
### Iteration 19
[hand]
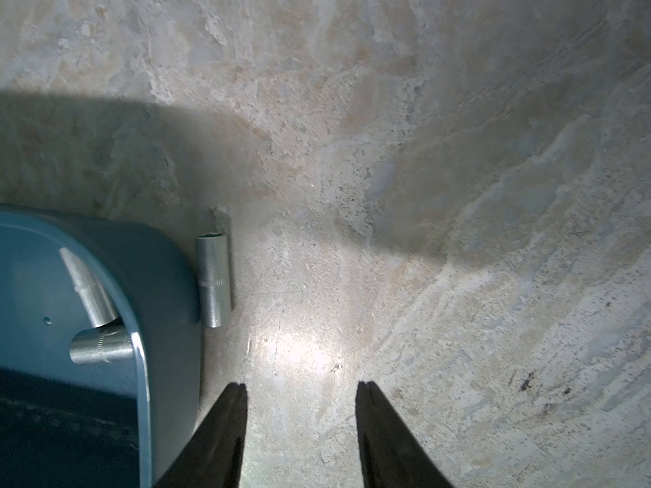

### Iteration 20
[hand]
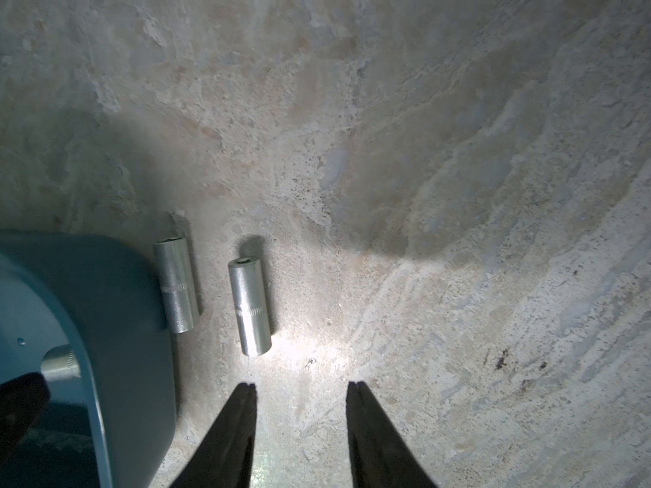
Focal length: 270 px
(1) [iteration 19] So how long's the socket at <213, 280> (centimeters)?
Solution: roughly 4.7 cm
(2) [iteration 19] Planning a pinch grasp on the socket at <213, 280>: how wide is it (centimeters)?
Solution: roughly 1.6 cm
